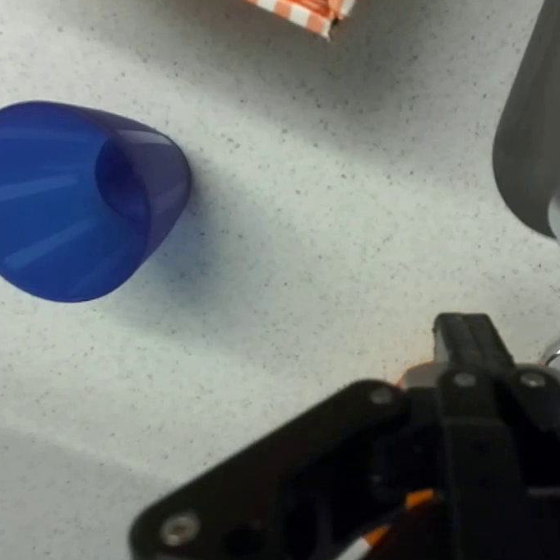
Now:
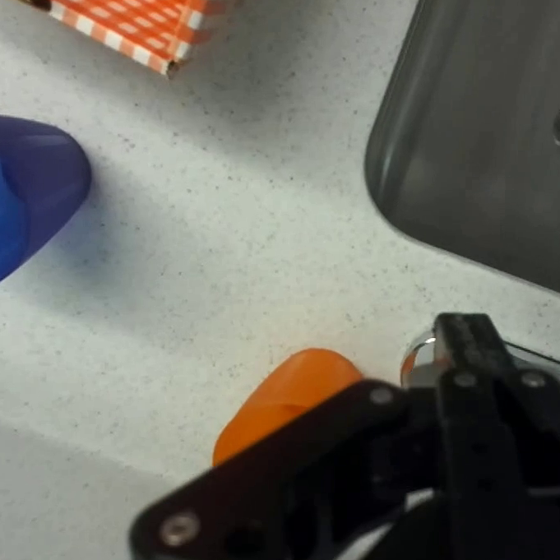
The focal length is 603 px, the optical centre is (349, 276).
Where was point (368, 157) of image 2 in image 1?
[498, 145]
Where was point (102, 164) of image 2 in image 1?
[203, 167]
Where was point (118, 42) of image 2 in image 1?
[273, 1]
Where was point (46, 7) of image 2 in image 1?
out of view
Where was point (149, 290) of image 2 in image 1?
[250, 304]
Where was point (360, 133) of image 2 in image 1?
[489, 119]
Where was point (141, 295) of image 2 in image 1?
[242, 310]
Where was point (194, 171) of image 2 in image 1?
[304, 170]
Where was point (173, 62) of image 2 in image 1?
[336, 20]
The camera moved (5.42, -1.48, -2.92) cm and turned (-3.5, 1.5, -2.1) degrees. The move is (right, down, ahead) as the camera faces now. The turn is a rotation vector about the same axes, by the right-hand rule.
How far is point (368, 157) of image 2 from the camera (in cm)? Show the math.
Same point in image 1: (498, 145)
Lens distortion: small
Without the rotation = (498, 145) rotated by (3.5, -1.5, 2.1) degrees = (489, 112)
Shift in x = 489 − 368 = 121 px
Pixels from centre = 489 − 349 = 140 px
Depth = (focal length × move right − pixels from centre × move ahead) / shift = (603 × 5.42 − 140 × (-2.92)) / 121 = (3268.26 − (-408.8)) / 121 = 3677.06 / 121 = 30.4 cm
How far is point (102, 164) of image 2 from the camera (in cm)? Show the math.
Same point in image 1: (203, 167)
Lens distortion: small
Without the rotation = (203, 167) rotated by (3.5, -1.5, 2.1) degrees = (189, 122)
Shift in x = 189 − 102 = 87 px
Pixels from centre = 189 − 349 = -160 px
Depth = (focal length × move right − pixels from centre × move ahead) / shift = (603 × 5.42 − (-160) × (-2.92)) / 87 = (3268.26 − 467.2) / 87 = 2801.06 / 87 = 32.2 cm
